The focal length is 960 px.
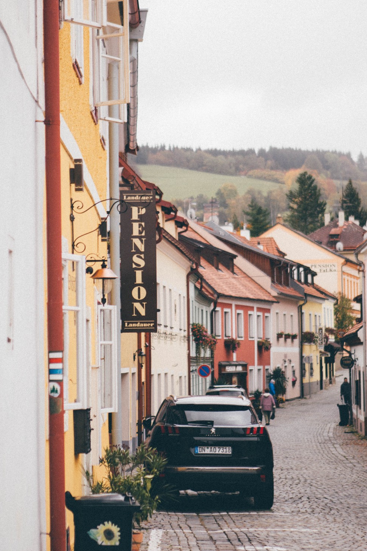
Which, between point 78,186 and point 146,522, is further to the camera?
point 146,522

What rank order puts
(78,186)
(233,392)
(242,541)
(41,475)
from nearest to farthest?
(41,475), (78,186), (242,541), (233,392)

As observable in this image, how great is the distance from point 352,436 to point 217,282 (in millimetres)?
18041

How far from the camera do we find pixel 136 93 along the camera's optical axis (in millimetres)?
18167

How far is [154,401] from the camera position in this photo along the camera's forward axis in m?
30.3

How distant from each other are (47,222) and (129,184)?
1690 cm

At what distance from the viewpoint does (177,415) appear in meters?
13.6

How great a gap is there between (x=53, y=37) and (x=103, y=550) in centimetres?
351

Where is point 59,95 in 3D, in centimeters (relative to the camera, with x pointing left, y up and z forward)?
(90, 131, 698)

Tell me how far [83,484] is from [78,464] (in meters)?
0.57

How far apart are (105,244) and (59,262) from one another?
6.75m

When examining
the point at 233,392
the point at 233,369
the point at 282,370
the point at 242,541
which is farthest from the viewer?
the point at 282,370

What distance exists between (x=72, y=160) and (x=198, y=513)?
658cm

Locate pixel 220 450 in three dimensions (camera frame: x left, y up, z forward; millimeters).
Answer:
(-502, -2397, 13223)

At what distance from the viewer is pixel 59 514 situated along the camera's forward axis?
20.9 ft

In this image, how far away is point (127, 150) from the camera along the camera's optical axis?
978 inches

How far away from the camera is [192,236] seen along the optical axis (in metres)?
53.0

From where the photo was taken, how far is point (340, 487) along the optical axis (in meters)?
17.3

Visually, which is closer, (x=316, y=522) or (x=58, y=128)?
(x=58, y=128)

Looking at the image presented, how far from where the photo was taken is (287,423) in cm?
4109

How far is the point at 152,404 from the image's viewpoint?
2985 centimetres

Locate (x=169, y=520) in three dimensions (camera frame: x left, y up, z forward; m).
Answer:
(0.18, -3.24, 12.74)
